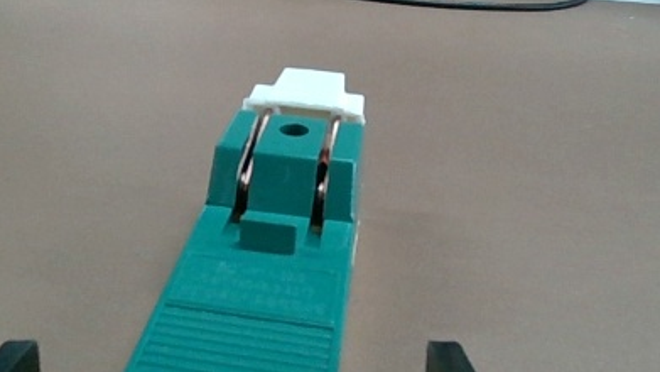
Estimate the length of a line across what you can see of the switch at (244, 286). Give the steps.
Physical size ≈ 4.3 cm
Endpoints: (169, 278), (346, 299)
Size in the image = √((346 - 169)² + (299 - 278)²) = 178 px
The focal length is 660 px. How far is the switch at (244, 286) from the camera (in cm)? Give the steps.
Depth = focal length · physical size / size in the image = 660 · 4.3 / 178 = 15.9 cm
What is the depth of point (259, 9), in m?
0.500
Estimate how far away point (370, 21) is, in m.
0.486
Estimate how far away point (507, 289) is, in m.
0.207
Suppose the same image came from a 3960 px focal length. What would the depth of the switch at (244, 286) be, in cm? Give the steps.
Depth = focal length · physical size / size in the image = 3960 · 4.3 / 178 = 95.7 cm
